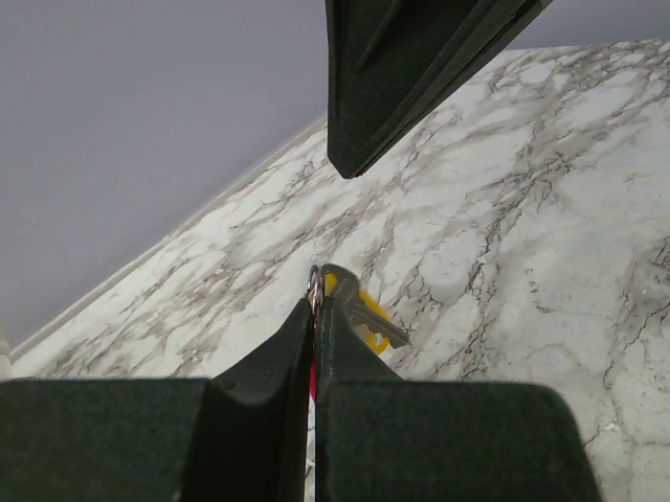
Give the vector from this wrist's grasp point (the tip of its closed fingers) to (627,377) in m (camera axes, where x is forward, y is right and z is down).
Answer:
(0.073, 0.165, 0.047)

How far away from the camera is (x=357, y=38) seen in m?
0.123

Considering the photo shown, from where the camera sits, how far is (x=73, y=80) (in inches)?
18.72

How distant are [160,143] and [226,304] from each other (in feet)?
0.933

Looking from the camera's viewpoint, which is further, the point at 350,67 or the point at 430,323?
the point at 430,323

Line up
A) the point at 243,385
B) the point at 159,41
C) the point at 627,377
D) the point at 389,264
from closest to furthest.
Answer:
the point at 243,385, the point at 627,377, the point at 389,264, the point at 159,41

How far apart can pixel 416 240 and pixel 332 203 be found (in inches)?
5.34

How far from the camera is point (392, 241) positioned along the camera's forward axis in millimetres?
381

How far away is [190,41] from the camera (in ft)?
1.776

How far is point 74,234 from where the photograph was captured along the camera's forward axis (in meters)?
0.526

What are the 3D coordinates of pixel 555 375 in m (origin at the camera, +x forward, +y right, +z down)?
(0.237, 0.126, 0.070)

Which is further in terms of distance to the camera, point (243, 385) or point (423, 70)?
point (423, 70)

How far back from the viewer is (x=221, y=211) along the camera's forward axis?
0.569m

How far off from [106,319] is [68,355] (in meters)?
0.052

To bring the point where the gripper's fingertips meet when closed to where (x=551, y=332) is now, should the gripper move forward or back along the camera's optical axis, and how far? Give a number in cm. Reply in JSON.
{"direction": "forward", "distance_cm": 10.8}

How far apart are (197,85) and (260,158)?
0.459 ft

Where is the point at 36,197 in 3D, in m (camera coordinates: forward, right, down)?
(0.488, -0.364, -0.072)

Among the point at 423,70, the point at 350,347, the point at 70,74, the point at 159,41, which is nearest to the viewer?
the point at 350,347

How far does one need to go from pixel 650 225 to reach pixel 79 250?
614 mm

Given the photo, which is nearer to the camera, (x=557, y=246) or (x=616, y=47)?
(x=557, y=246)

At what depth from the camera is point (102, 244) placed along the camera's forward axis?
55.0cm

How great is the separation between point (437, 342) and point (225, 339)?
19.2 centimetres

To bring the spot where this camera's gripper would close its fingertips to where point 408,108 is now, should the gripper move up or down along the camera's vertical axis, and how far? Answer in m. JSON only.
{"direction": "up", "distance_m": 0.063}

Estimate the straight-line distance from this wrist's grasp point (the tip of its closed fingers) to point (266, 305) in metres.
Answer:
0.243

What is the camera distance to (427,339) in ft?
0.948

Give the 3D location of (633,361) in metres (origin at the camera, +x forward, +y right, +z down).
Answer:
(0.226, 0.164, 0.058)

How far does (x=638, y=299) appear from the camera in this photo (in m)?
0.251
